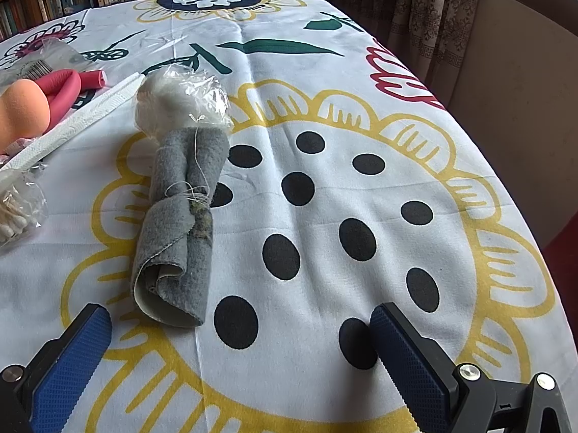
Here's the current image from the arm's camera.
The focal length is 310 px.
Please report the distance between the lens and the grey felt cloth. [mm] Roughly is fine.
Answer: 102 millimeters
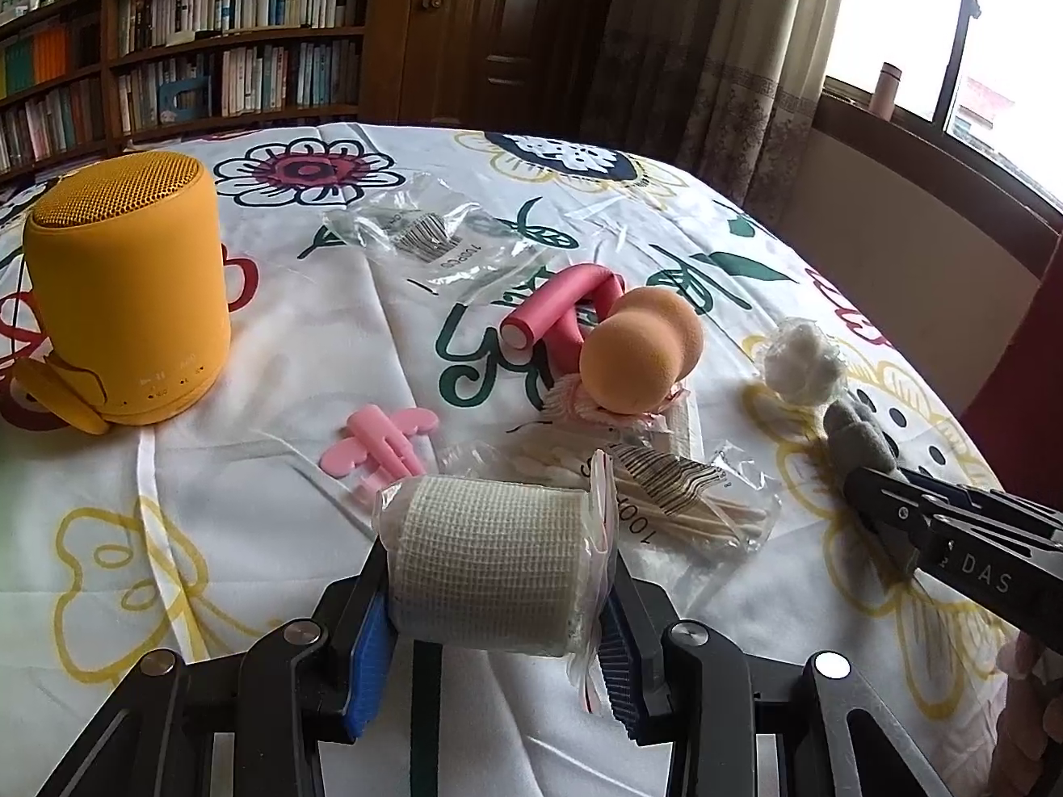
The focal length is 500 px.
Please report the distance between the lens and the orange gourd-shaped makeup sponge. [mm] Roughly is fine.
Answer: 153 millimeters
